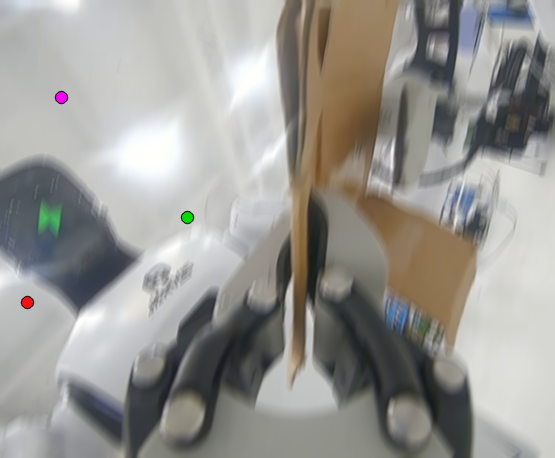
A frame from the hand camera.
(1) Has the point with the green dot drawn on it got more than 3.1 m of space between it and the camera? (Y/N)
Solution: Y
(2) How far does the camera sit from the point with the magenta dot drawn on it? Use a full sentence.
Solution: The camera depth at the point with the magenta dot drawn on it is 2.68 m.
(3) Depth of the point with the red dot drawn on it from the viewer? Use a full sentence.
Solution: Seen from the camera, the point with the red dot drawn on it lies at a depth of 3.17 m.
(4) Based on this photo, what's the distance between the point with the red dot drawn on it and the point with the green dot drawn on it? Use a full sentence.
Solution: The 3D distance between the point with the red dot drawn on it and the point with the green dot drawn on it comes to 2.00 m.
